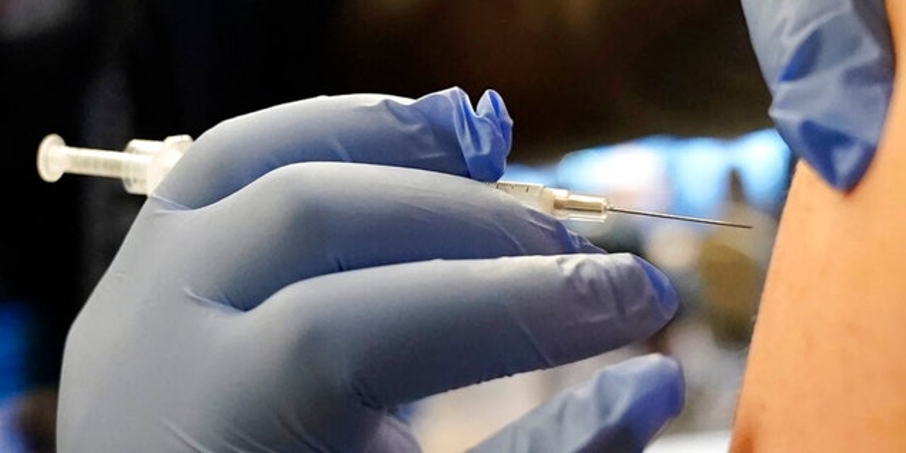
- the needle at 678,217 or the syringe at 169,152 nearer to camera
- The needle
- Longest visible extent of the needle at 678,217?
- 2.3 cm
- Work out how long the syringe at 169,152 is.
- 14.8 cm
